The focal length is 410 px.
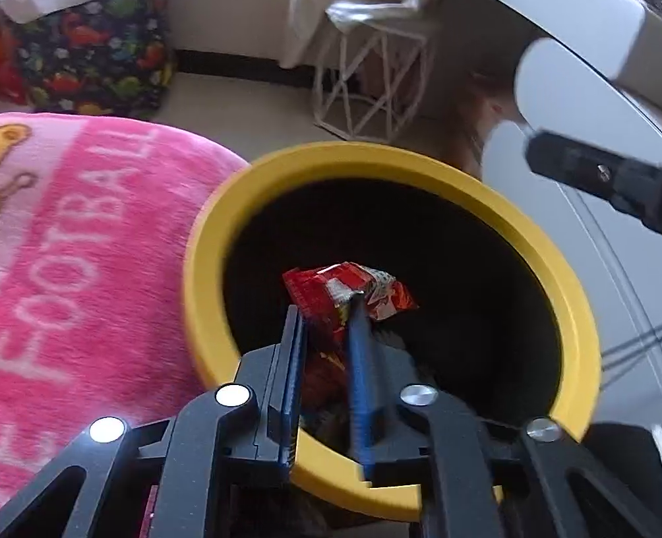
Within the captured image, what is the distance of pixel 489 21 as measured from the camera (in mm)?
1136

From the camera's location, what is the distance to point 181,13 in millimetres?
1147

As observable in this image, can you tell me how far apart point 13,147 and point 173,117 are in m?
1.012

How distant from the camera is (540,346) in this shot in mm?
272

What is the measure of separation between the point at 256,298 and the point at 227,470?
0.644 ft

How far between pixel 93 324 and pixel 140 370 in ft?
0.128

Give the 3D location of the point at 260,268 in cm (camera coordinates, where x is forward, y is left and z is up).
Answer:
(26.9, 4.7, 0.0)

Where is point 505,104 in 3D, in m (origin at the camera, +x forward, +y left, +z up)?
(1.000, -0.496, 0.450)

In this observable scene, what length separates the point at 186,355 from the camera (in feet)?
0.714

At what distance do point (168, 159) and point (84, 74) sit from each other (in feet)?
3.001

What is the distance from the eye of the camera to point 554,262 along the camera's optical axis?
28.2cm

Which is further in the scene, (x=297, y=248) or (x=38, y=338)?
(x=297, y=248)

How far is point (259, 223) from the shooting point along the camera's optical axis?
0.264 meters

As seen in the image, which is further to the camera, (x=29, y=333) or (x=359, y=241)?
(x=359, y=241)

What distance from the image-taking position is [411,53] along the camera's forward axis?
1.052 m

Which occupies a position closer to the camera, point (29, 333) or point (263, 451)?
point (263, 451)

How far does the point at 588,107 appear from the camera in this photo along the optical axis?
1.672ft
